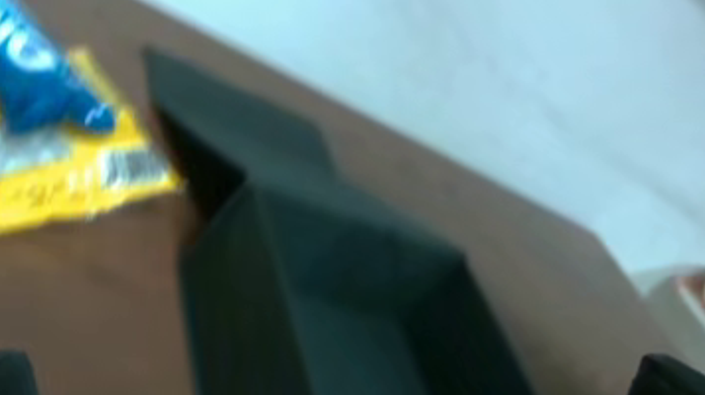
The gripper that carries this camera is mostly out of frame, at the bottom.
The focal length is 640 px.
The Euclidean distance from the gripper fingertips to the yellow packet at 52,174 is 27.4 centimeters.
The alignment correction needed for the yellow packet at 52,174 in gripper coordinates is 14.1 centimeters left and 8.0 centimeters down.
